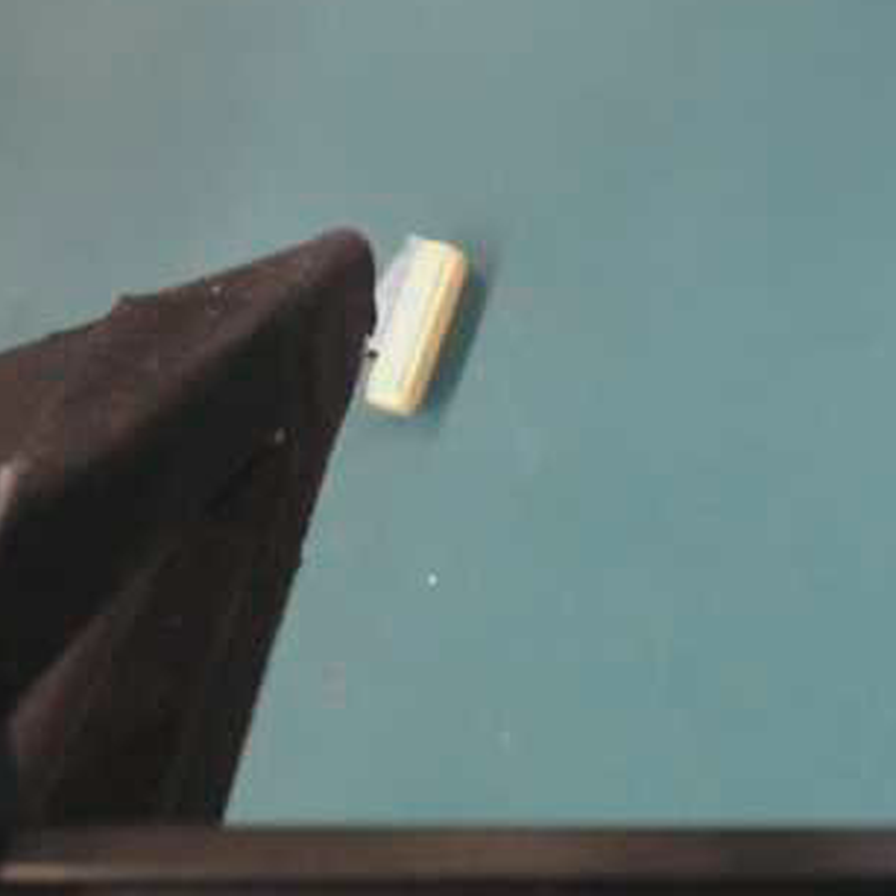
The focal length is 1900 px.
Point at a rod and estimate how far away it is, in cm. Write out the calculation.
Pixel: (417, 323)
Opposite edges: (383, 410), (440, 241)
Apparent size = sqrt((440 - 383)^2 + (410 - 241)^2) = 178 px
Physical size ≈ 2.5 cm
Distance from the camera = focal length * physical size / apparent size = 1900 * 2.5 / 178 = 26.7 cm
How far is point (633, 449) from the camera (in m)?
0.28
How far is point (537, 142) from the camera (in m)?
0.29
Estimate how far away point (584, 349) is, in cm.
27.8
